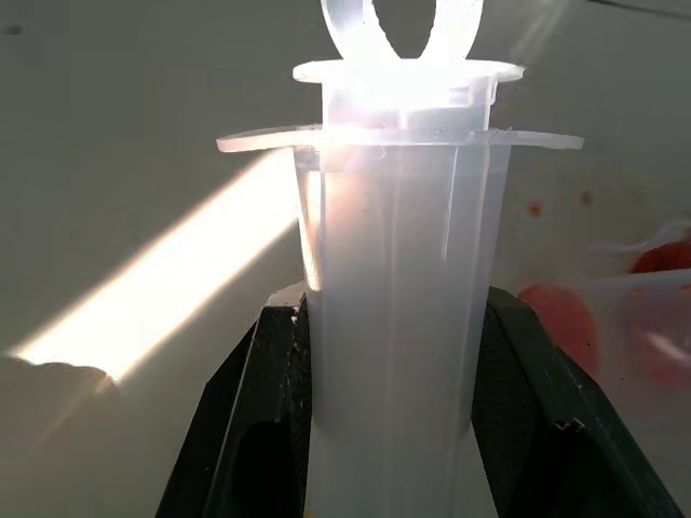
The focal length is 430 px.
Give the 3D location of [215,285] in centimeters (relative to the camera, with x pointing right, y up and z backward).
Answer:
(-4.7, -0.8, -15.3)

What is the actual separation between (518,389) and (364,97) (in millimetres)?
53

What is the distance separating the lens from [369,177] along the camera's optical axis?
6.9 centimetres

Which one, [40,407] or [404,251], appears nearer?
[404,251]

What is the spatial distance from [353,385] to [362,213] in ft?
0.11

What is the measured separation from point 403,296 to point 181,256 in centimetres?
10.3

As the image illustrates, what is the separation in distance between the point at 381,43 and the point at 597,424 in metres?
0.07

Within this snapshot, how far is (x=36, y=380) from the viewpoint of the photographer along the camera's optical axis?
125 mm

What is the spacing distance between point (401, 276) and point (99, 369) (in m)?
0.11

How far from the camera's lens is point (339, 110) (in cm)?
7.3

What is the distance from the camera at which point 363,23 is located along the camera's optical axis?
70 millimetres

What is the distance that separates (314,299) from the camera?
79 millimetres

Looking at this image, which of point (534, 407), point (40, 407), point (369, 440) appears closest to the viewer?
point (534, 407)

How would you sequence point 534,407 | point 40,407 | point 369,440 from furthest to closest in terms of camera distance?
point 40,407 > point 369,440 > point 534,407

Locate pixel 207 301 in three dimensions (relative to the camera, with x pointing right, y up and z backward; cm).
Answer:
(-4.9, -1.4, -15.1)

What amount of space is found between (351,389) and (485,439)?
2.6cm

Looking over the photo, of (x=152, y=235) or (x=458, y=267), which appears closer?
(x=458, y=267)

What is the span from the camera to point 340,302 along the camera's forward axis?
0.249 feet

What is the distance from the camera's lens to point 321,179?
7.3cm

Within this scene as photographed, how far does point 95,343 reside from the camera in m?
0.13

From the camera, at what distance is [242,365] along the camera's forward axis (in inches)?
2.75

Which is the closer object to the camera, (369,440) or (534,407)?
(534,407)

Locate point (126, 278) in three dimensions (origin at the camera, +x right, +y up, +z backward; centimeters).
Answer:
(-7.3, -0.6, -14.1)
